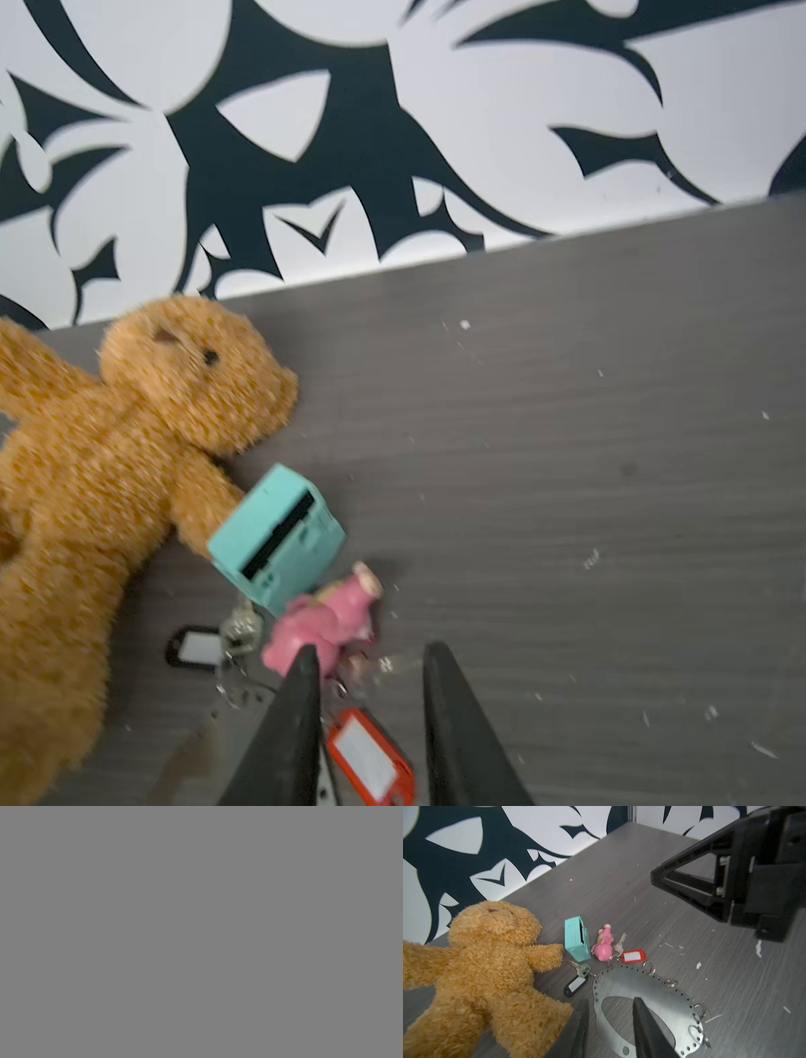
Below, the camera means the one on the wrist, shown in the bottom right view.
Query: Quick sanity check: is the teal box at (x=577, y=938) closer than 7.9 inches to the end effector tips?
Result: yes
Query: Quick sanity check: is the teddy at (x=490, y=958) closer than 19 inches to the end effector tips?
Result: yes
